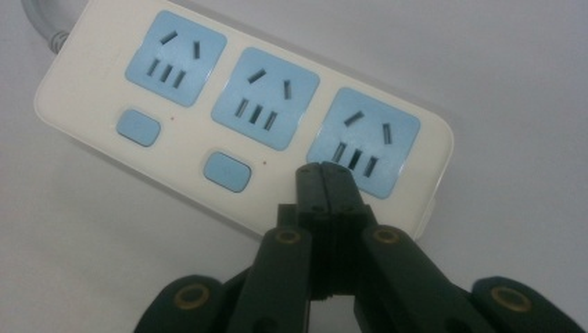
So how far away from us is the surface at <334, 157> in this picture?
About 11.3 centimetres.

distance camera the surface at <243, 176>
About 11.5 centimetres.

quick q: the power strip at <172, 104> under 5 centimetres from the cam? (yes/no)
No.

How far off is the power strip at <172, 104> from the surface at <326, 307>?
About 10.8 centimetres.

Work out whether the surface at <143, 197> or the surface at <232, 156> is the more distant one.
The surface at <143, 197>.

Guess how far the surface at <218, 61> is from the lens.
About 12.2 centimetres.

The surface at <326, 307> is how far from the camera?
About 13.2 centimetres.

